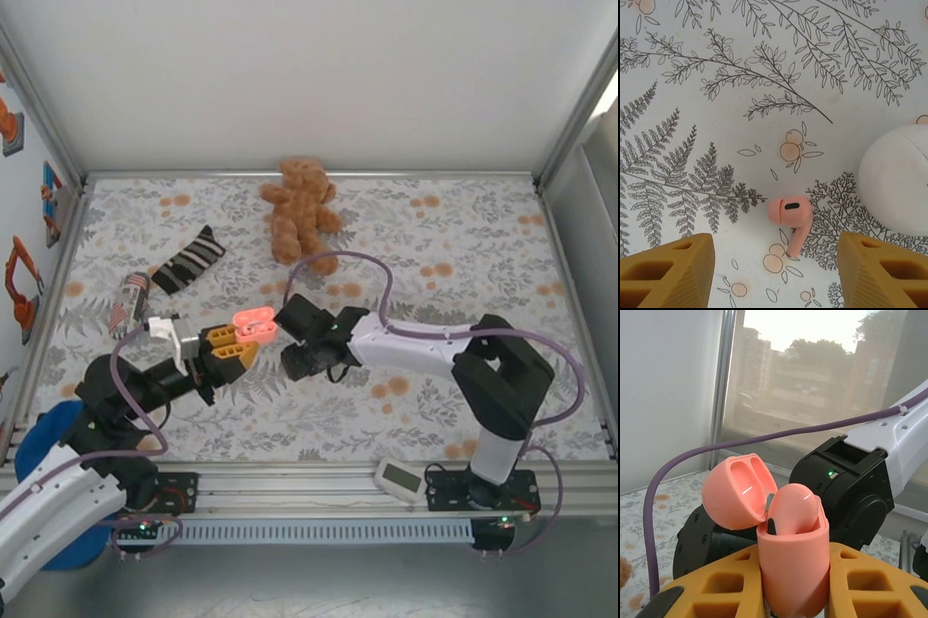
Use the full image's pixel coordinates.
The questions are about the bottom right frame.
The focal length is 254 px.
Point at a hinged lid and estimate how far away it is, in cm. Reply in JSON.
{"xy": [737, 493], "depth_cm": 6.8}
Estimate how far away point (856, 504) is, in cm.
18.9
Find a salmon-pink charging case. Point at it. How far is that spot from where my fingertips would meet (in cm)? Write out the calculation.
Where the fingertips would meet: at (796, 558), depth ~ 9.3 cm
Salmon-pink charging case: at (794, 567), depth ~ 6.6 cm
Ahead = object depth - fingertip depth = 6.6 - 9.3 = -2.7 cm
Right of the fingertips ~ -0.1 cm
Down from the fingertips ~ -0.8 cm
Distance = sqrt(ahead**2 + right**2 + down**2) = sqrt((-2.7)**2 + (-0.1)**2 + (-0.8)**2) = 2.8 cm
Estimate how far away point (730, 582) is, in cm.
7.2
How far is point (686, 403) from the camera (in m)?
0.85
